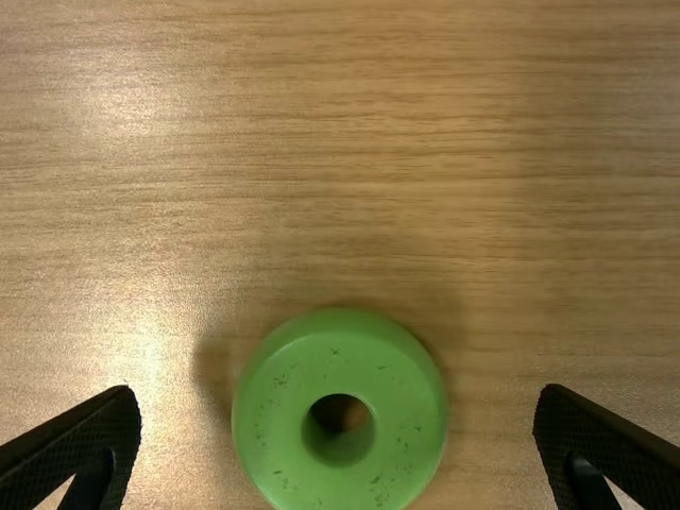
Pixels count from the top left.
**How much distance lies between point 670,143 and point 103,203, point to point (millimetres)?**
roughly 156 millimetres

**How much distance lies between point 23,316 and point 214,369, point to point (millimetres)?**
roughly 56 millimetres

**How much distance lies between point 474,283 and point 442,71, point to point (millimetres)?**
roughly 58 millimetres

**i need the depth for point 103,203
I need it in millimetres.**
roughly 113 millimetres

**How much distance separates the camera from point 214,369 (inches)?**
roughly 4.5 inches

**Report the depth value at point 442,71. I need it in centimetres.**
roughly 11.0 centimetres

